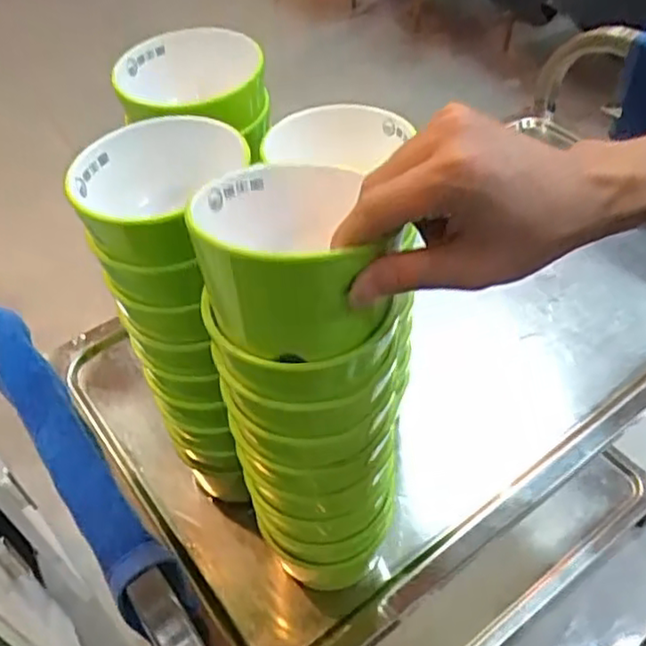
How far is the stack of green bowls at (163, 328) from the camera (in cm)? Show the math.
Edges: (204, 116), (202, 489)
True size ≈ 28.6 cm
Size in pixels = √((204 - 202)² + (489 - 116)²) = 373 px
Focal length ≈ 680 px
Depth = focal length × true size / size in pixels = 680 × 28.6 / 373 = 52.1 cm
